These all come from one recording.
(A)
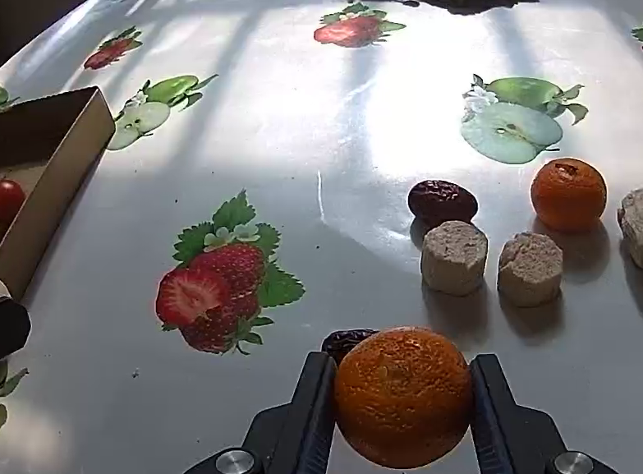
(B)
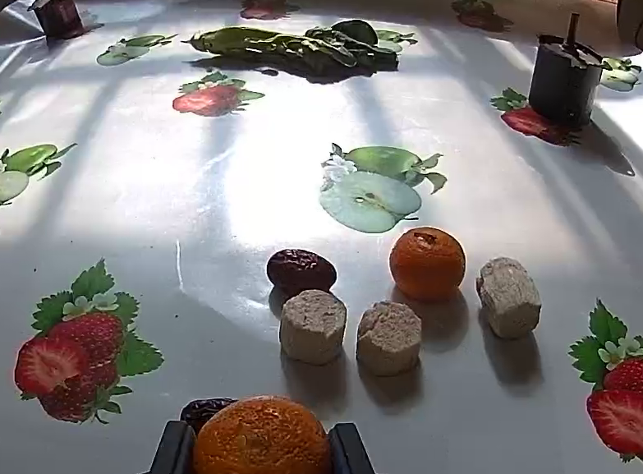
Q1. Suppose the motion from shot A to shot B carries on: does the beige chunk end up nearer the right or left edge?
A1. left

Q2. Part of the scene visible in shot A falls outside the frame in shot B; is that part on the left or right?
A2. left

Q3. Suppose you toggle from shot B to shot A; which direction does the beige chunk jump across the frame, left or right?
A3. right

